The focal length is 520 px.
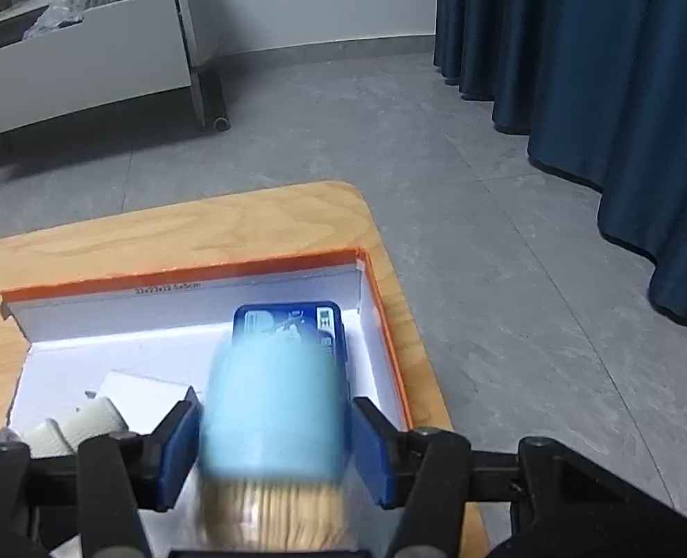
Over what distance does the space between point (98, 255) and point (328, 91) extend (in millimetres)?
1199

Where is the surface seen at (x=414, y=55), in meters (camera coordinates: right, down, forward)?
(0.257, -0.752, 1.626)

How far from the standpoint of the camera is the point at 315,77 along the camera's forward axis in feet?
4.934

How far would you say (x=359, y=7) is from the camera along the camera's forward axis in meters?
1.479

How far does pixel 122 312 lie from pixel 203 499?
0.706 ft

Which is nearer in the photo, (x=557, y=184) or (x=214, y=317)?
(x=214, y=317)

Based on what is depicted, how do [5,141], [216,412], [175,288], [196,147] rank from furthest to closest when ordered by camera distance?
1. [5,141]
2. [196,147]
3. [175,288]
4. [216,412]

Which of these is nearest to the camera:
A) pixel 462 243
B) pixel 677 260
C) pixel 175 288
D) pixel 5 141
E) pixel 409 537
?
pixel 409 537

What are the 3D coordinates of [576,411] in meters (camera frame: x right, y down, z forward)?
(0.352, 0.192, 0.697)

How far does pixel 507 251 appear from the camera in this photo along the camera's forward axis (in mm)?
941

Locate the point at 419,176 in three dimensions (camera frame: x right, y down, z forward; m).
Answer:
(0.171, -0.225, 1.122)

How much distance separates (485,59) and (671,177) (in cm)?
68.5

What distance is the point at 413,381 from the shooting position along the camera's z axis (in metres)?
0.281

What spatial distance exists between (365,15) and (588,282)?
3.627ft

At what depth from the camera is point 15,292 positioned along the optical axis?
272mm

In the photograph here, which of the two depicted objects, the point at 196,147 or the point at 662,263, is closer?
the point at 662,263

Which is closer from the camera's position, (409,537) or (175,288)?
(409,537)

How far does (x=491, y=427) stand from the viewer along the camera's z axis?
68.6 centimetres

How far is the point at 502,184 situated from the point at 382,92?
52.5 centimetres

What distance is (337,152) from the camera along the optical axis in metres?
1.194

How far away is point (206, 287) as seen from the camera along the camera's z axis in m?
0.288

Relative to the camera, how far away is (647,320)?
2.671ft

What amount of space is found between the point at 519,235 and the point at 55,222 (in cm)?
99.6
